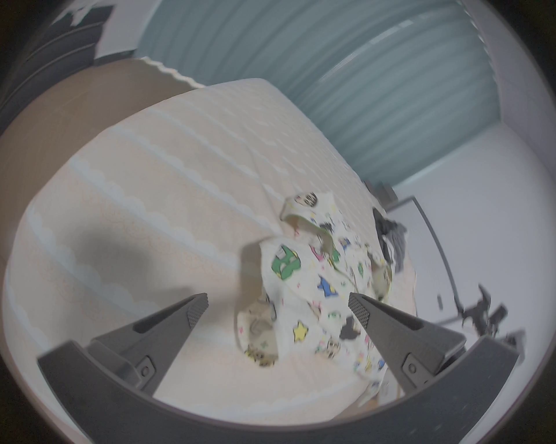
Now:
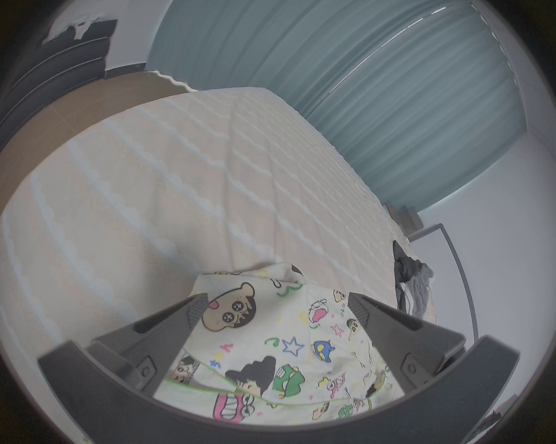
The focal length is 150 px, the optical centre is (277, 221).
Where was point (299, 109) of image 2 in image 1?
[290, 97]
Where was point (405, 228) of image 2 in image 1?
[382, 201]
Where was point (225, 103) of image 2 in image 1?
[250, 96]
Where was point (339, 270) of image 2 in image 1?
[343, 215]
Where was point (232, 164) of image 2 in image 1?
[277, 144]
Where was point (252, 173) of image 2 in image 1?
[288, 151]
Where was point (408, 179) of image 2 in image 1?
[384, 159]
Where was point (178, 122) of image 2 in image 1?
[235, 111]
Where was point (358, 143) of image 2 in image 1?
[341, 127]
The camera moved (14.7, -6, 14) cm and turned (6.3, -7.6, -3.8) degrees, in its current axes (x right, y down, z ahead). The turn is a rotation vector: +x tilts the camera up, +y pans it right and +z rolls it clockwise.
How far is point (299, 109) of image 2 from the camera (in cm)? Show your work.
Match in image 1: (290, 97)
Lens distortion: too large to triangulate
Estimated depth ≈ 98.9 cm
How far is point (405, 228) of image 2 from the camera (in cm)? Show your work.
Match in image 1: (382, 201)
Lens distortion: too large to triangulate
Estimated depth ≈ 140.6 cm
